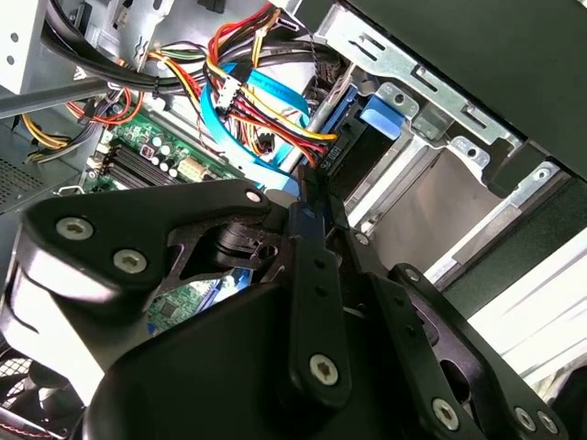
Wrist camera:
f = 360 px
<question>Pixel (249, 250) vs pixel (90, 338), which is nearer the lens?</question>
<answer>pixel (90, 338)</answer>
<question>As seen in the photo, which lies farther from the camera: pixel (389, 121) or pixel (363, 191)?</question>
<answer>pixel (363, 191)</answer>
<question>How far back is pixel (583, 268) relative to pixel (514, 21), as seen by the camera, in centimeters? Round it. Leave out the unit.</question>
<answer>22</answer>
